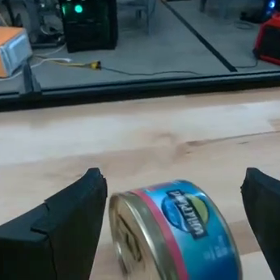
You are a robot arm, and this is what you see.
**Find the gripper displacement, left-right and up-down in the camera view, that aligns it with the tin seen at 175,232. [millimetres]**
2 to the right, then 29 down

